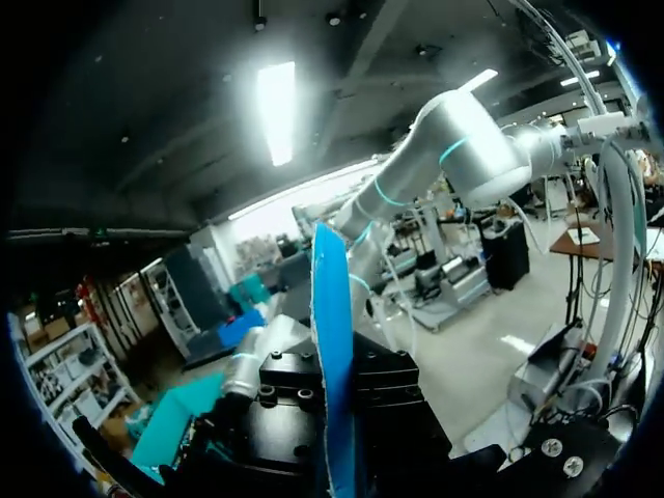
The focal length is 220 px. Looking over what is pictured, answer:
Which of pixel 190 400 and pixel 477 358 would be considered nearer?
pixel 190 400

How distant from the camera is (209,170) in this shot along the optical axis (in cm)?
322.3

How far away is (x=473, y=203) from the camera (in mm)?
268

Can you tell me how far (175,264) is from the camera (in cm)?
165.7

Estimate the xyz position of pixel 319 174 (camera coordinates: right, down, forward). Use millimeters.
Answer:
(-391, -1670, 4385)

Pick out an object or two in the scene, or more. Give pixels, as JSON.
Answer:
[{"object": "insole", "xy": [333, 362]}]

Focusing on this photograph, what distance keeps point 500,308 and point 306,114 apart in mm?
3373

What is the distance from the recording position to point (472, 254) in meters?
1.864

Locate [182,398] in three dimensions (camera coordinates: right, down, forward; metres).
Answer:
(-0.567, 0.526, 0.514)

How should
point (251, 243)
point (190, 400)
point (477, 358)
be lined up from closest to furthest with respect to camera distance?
point (190, 400) < point (477, 358) < point (251, 243)

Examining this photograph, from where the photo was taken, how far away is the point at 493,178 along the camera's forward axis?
0.222 metres

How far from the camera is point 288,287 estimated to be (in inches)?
85.89

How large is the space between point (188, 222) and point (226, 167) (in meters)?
1.560

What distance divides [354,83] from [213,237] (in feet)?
13.831

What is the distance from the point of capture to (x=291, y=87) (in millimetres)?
1456

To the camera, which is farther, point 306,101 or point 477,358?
point 306,101

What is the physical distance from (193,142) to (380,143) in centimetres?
375.5

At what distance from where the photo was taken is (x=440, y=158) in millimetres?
278
